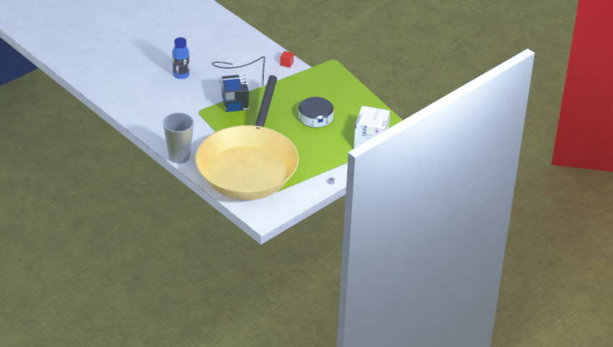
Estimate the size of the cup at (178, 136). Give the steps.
Actual size ≈ 11.7 cm
Edges: (178, 113), (178, 163)
Size in the image = 163 - 113 = 50 px
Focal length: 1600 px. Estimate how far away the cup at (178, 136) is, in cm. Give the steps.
Distance = focal length * actual size / size in the image = 1600 * 11.7 / 50 = 374.4 cm
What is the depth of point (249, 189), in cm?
368.5
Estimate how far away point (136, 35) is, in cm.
413.3
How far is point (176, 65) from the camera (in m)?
3.97
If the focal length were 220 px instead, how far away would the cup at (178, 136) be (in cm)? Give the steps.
Distance = focal length * actual size / size in the image = 220 * 11.7 / 50 = 51.5 cm
